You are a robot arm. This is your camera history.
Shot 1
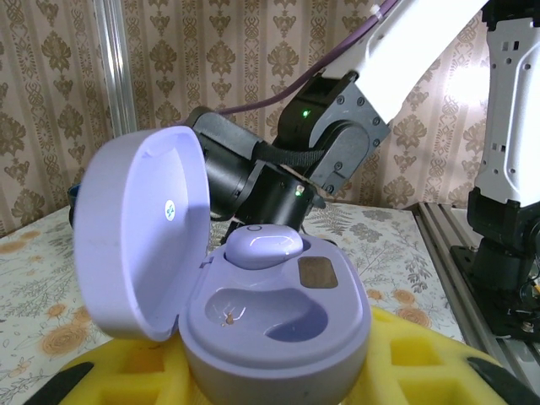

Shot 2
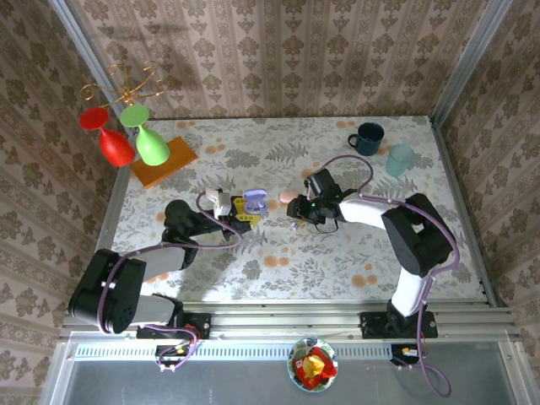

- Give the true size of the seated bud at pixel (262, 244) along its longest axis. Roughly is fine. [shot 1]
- approximately 2cm
